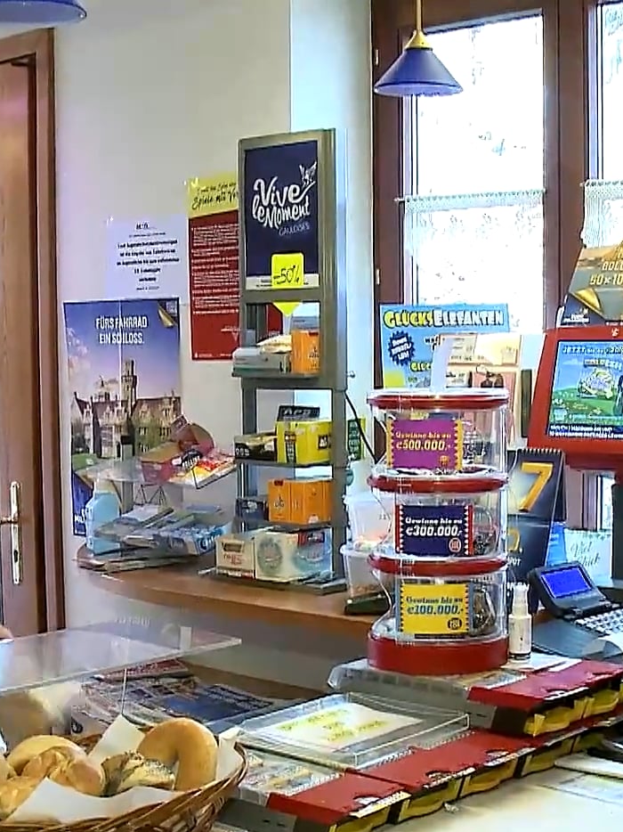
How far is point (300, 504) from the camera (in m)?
2.953
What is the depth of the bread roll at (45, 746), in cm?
167.4
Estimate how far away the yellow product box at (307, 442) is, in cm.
294.9
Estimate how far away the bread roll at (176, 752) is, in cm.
170.7
